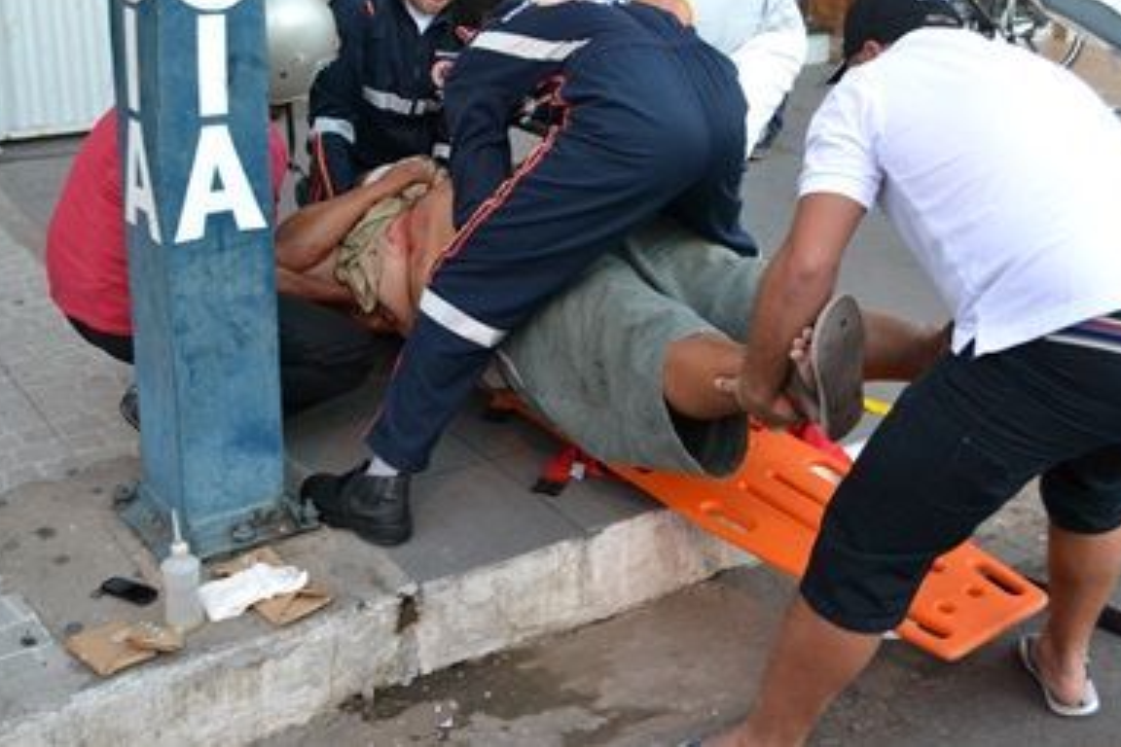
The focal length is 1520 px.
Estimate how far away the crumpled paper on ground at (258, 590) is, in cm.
296.1
